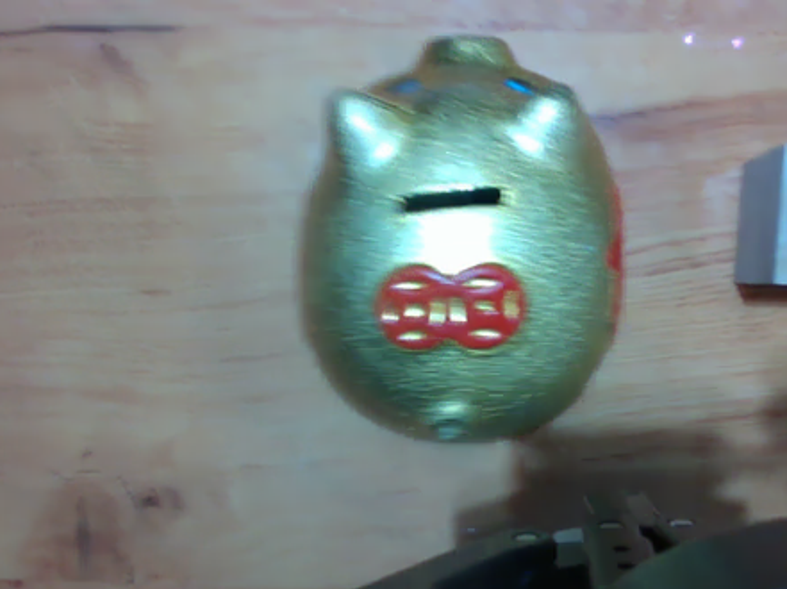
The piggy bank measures 116 mm across.
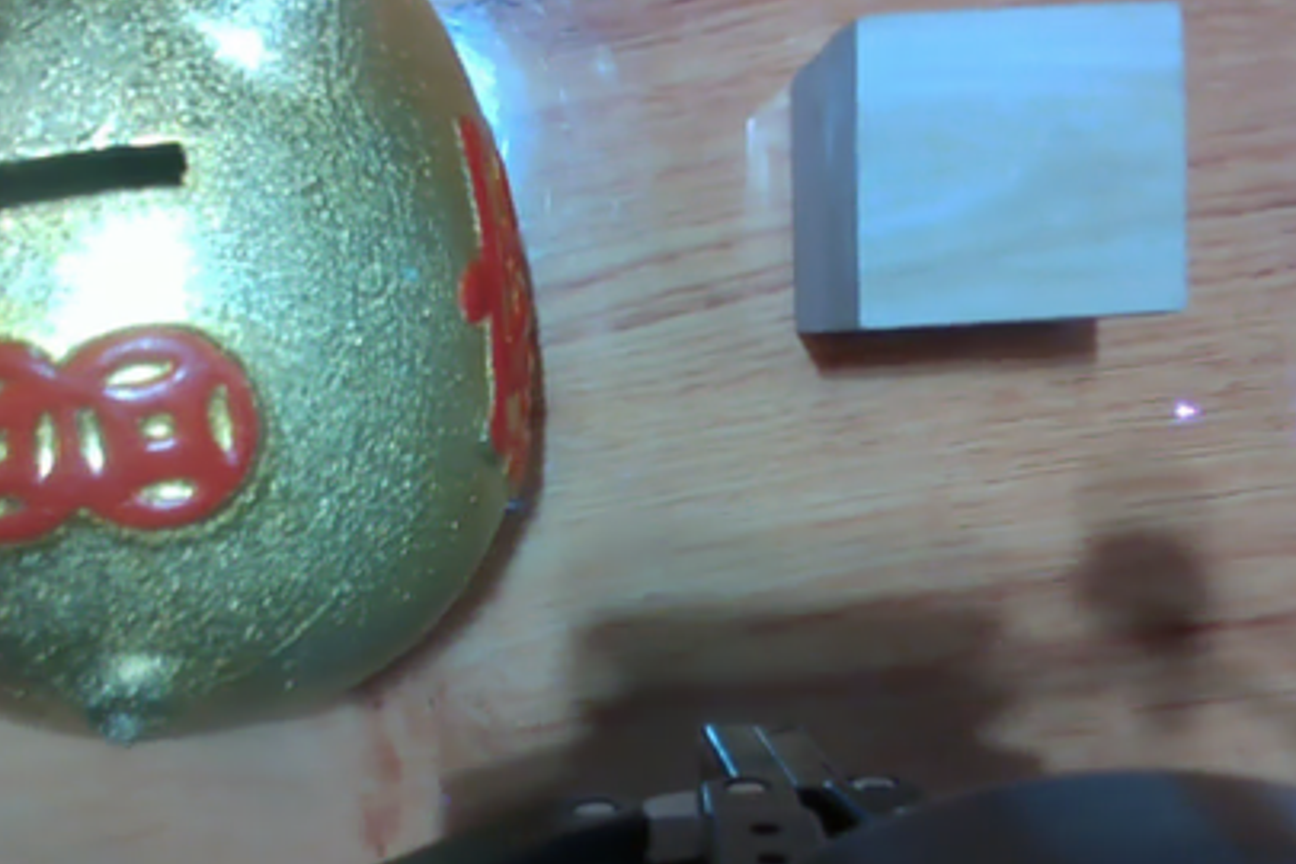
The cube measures 75 mm across.
